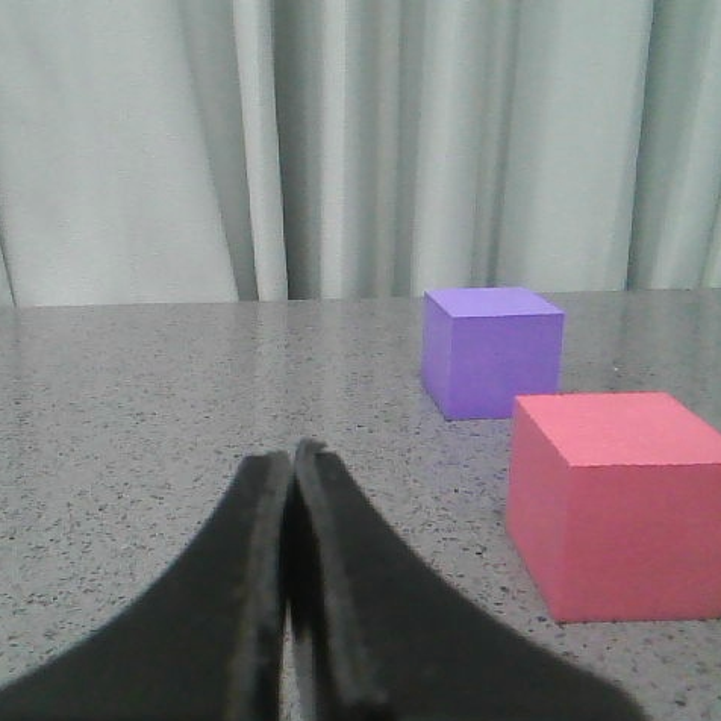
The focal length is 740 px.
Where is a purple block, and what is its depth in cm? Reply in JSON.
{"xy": [491, 340], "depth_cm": 39.7}
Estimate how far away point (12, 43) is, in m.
0.60
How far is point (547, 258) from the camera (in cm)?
67.9
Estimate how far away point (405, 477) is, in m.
0.35
